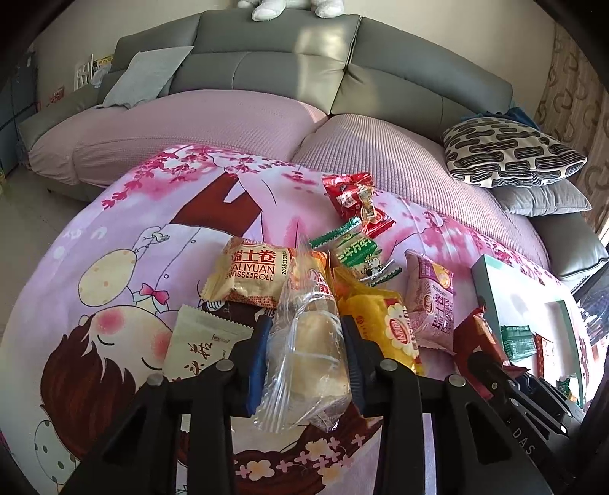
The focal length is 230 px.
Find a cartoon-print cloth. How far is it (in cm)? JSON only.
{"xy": [114, 274], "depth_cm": 15.7}
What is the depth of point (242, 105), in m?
0.560
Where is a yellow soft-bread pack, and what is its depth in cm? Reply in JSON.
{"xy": [385, 328], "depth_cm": 13.5}
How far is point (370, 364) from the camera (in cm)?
7.8
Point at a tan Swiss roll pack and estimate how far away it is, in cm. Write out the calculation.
Position in the image: (249, 276)
Edge pixels: (239, 302), (253, 241)
Apparent size = √((253 − 239)² + (302 − 241)²) = 63 px
Real size ≈ 4.5 cm
Distance from the camera = focal length × real size ÷ apparent size = 230 × 4.5 ÷ 63 = 16.4 cm
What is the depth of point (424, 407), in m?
0.061
